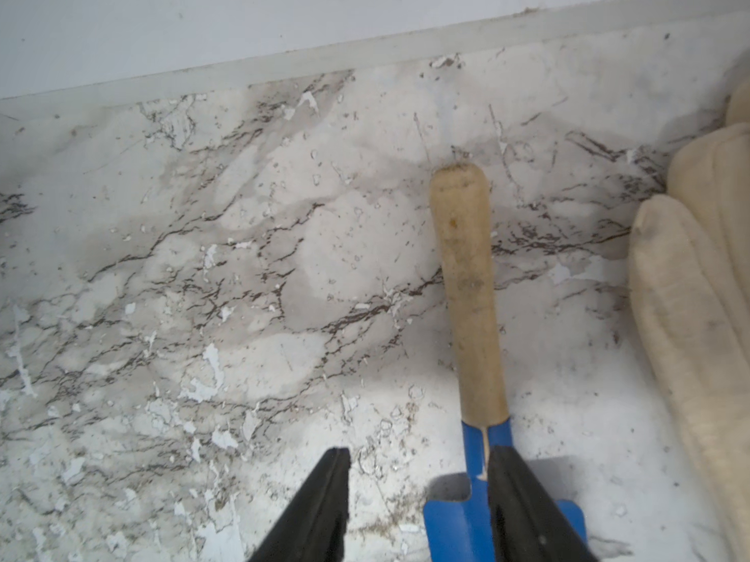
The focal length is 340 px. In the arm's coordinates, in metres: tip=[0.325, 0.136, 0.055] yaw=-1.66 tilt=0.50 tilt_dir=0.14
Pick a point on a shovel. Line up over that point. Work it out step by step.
Shovel: pixel (456, 521)
Going straight down, the gripper lands at: (426, 407)
Gap right in the picture ≈ 0.013 m
Gap up in the picture ≈ -0.036 m
Picture right, in the arm's axes = (cos(yaw), sin(yaw)) = (cos(-1.66), sin(-1.66)) = (-0.089, -0.996)
Picture up, in the arm's axes = (-sin(yaw), cos(yaw)) = (0.996, -0.089)
Move = gap right · picture right + gap up · picture up = 0.013 · (-0.089, -0.996) + (-0.036) · (0.996, -0.089) = (-0.037, -0.010) m
New position = tip + move = (0.325, 0.136) + (-0.037, -0.010) = (0.288, 0.126) m
Distance to move = √((-0.037)² + (-0.010)²) = 0.038 m
Lined up to begin with (within 0.02 m)? 0.038 ≥ 0.02, so no
